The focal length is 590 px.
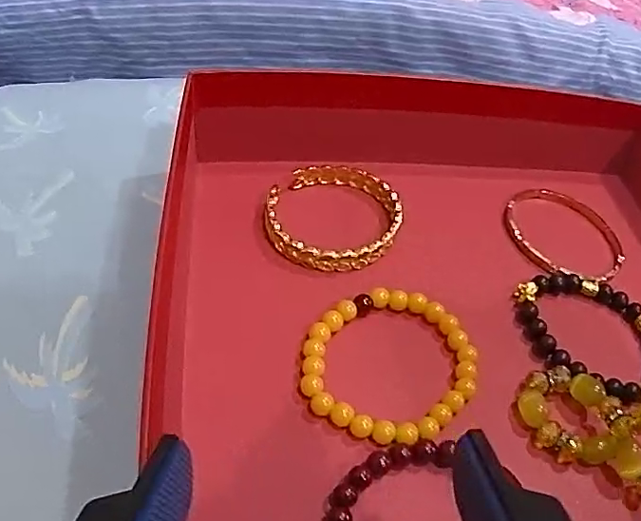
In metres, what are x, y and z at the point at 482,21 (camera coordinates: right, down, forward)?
(0.108, -0.161, 0.359)

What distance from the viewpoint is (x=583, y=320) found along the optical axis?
0.730 feet

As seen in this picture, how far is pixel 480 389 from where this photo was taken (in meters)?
0.197

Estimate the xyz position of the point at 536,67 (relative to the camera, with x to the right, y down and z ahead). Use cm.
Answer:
(14.8, -13.4, 36.9)

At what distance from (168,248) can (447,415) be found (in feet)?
0.341

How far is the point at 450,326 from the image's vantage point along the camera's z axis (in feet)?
0.685

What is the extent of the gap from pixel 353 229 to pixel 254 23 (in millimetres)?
185

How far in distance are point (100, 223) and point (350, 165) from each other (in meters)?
0.118

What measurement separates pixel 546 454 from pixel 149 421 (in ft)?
0.427

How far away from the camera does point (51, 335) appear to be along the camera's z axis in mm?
197

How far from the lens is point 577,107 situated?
0.266 meters

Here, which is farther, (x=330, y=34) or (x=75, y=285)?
(x=330, y=34)

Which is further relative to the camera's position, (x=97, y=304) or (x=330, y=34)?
(x=330, y=34)

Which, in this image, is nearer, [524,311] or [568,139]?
[524,311]

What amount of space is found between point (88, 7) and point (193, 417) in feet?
0.963

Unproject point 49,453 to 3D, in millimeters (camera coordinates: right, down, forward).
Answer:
(-87, 61, 165)

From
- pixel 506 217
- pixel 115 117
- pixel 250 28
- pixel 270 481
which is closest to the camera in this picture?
pixel 270 481

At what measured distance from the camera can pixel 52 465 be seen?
163mm

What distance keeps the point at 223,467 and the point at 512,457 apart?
0.094 metres

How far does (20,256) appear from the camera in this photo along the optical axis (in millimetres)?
221

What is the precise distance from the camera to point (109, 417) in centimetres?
17.7

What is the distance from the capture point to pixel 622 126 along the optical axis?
27.6 centimetres

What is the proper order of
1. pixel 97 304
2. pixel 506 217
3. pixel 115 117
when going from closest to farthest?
pixel 97 304 → pixel 506 217 → pixel 115 117
